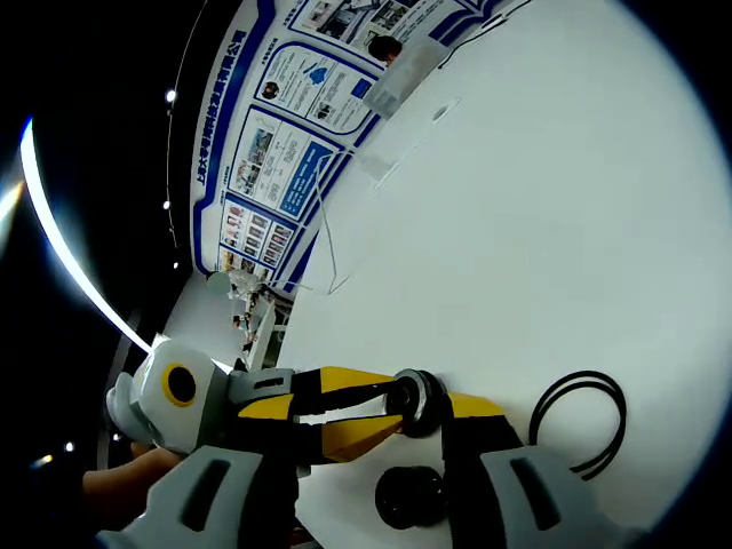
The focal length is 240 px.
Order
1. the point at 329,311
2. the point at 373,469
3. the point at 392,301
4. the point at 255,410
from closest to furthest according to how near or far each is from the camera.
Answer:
1. the point at 255,410
2. the point at 373,469
3. the point at 392,301
4. the point at 329,311

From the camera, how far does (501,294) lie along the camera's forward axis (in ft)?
0.420

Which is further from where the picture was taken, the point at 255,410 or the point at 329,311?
the point at 329,311

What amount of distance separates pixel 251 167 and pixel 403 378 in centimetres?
273.9

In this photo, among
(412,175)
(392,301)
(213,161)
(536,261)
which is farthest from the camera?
(213,161)

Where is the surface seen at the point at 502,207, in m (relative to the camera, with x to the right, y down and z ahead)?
(0.095, -0.055, 0.151)

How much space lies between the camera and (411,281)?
0.223m

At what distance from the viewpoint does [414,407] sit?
12.4 centimetres

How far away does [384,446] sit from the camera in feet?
0.499

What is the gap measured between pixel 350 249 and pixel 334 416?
11.77 inches

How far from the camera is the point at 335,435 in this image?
115mm

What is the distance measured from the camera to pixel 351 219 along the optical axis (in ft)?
1.856

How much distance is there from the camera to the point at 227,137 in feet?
6.035

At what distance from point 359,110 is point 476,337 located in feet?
7.154

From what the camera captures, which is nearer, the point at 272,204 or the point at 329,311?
the point at 329,311

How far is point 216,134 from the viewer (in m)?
1.789

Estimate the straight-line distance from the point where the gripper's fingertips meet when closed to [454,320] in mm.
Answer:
70

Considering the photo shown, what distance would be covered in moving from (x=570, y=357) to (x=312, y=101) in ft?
7.547

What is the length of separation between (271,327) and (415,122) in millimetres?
1842

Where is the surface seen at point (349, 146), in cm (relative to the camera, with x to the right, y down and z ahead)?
(-20.1, -127.5, 199.9)

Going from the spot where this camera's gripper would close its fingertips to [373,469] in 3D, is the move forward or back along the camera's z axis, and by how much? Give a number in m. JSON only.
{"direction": "forward", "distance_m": 0.022}

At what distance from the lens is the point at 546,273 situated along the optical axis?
4.10 inches

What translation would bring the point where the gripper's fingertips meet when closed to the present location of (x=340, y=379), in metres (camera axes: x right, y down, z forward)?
(-0.024, 0.000, 0.021)

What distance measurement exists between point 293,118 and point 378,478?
2.402 metres

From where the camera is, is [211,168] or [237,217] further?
[237,217]

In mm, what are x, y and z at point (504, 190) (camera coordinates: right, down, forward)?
(101, -71, 154)

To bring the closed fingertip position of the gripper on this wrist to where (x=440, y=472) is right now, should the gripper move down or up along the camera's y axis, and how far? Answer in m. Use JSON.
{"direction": "down", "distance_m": 0.046}
